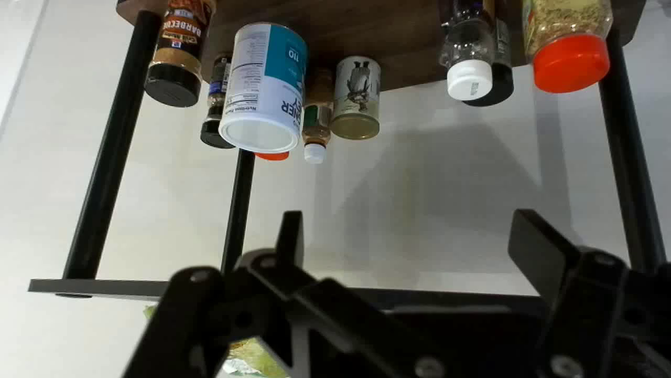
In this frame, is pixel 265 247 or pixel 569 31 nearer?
pixel 569 31

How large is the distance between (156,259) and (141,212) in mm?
135

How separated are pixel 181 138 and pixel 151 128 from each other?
124mm

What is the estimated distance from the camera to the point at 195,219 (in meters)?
0.865

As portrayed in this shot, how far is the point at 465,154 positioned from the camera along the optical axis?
654 mm

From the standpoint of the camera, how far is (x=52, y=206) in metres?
1.112

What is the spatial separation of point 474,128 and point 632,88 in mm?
227

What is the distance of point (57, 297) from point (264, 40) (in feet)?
3.035

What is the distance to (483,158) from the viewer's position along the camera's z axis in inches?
25.25

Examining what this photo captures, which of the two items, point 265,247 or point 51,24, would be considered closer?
point 265,247

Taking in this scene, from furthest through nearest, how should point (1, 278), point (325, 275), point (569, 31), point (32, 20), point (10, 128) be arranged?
point (32, 20) > point (10, 128) > point (1, 278) > point (325, 275) > point (569, 31)

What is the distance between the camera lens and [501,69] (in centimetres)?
39.9

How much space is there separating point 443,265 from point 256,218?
1.258 feet

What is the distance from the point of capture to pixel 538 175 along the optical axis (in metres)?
0.601

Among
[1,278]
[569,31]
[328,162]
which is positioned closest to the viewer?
[569,31]

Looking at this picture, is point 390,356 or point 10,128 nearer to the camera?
point 390,356

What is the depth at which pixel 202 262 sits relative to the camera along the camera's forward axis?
82.9 centimetres

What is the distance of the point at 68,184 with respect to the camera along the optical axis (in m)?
1.110

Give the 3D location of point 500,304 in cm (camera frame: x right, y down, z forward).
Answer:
(8.4, 5.9, 20.0)

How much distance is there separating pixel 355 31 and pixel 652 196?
15.23 inches

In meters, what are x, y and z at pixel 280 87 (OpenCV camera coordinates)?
(-0.071, -0.126, 0.474)

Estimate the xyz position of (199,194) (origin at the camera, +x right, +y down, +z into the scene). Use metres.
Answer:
(-0.315, 0.010, 0.879)

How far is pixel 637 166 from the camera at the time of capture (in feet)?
1.354
